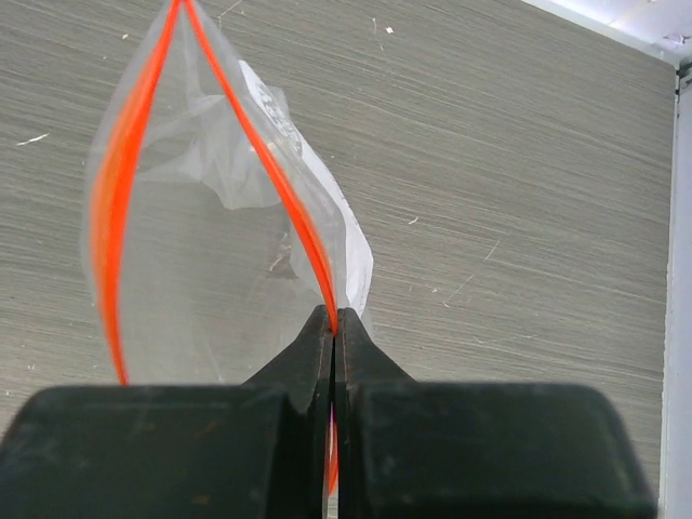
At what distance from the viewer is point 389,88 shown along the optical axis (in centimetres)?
44.2

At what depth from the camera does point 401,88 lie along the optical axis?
44.6 cm

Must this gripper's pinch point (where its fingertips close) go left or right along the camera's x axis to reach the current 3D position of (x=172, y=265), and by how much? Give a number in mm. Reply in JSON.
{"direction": "left", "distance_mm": 141}

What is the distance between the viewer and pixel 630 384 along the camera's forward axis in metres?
0.47

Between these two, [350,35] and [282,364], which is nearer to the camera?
[282,364]

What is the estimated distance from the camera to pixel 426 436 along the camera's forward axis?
0.03 metres

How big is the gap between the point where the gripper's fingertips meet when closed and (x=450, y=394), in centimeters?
11.7

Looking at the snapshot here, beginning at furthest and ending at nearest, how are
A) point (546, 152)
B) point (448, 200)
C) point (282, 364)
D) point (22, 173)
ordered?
point (546, 152)
point (448, 200)
point (22, 173)
point (282, 364)

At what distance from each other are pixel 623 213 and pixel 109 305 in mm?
555

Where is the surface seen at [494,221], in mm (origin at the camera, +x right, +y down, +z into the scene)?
(164, -46, 451)

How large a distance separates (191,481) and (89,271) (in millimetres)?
372

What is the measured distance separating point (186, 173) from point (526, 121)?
1.224 feet

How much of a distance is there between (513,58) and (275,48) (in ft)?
0.91

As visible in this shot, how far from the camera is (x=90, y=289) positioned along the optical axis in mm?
342

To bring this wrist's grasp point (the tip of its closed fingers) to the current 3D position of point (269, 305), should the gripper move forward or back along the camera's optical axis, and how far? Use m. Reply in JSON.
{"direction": "forward", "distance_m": 0.229}

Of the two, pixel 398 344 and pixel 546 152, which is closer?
pixel 398 344

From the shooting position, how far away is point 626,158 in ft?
1.68

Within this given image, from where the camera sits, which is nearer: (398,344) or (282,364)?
(282,364)

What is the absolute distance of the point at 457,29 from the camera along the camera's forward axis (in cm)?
47.6

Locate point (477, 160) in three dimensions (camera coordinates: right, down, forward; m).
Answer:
(0.148, -0.112, 0.456)

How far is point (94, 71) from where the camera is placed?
37.0cm

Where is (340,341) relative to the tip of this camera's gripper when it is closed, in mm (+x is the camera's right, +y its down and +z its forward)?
(2, 2, -41)

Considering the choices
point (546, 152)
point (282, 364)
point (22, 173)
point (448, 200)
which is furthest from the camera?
point (546, 152)

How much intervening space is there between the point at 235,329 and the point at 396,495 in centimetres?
35.4

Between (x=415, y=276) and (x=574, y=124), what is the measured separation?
0.28 meters

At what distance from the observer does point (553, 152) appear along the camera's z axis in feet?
1.59

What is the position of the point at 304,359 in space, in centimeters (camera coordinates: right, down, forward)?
(-0.8, 2.1, 9.5)
